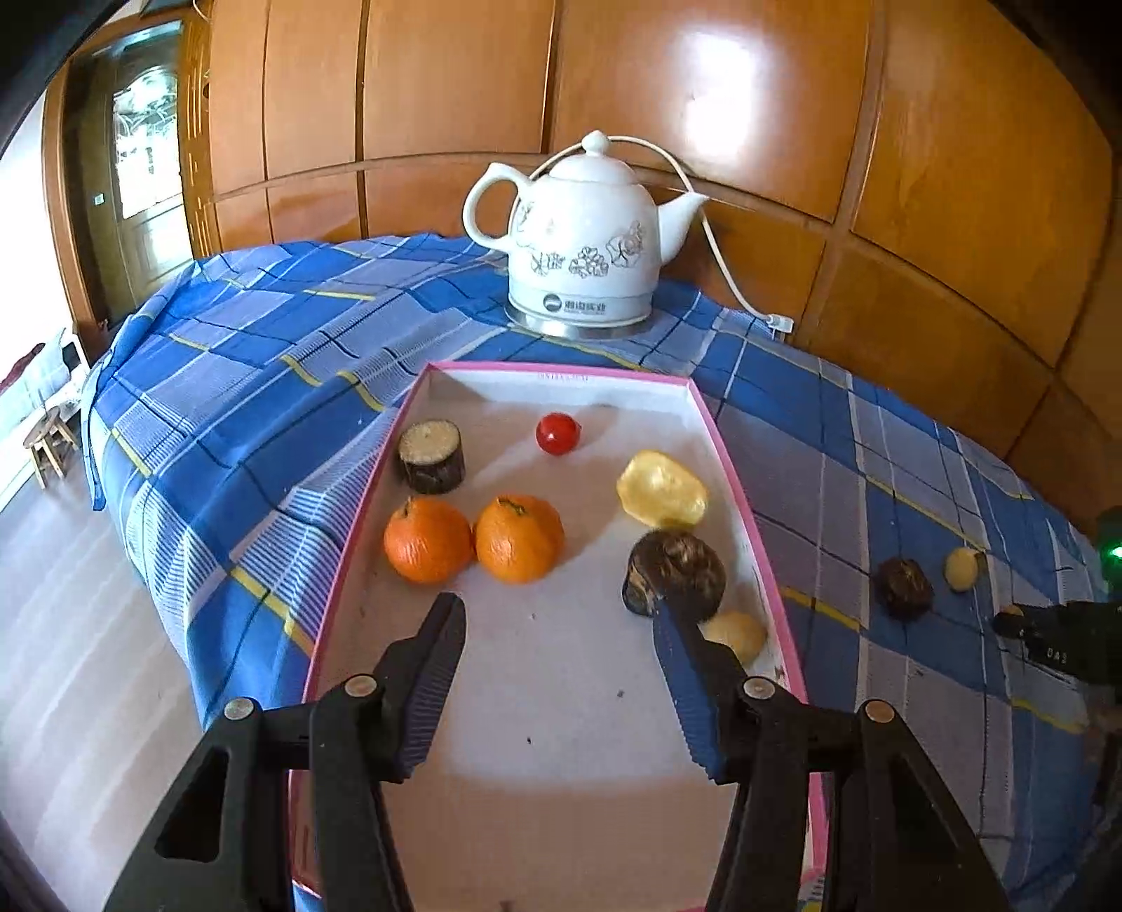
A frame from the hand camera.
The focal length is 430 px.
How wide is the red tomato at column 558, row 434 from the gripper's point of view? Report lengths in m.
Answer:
Maybe 0.027 m.
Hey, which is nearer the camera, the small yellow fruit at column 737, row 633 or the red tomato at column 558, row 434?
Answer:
The small yellow fruit is closer.
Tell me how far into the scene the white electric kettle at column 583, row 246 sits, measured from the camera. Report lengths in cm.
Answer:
Its depth is about 32.5 cm.
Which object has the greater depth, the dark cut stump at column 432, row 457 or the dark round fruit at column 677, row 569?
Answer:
That's the dark cut stump.
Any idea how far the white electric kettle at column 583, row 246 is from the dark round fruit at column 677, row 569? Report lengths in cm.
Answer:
They're about 28.2 cm apart.
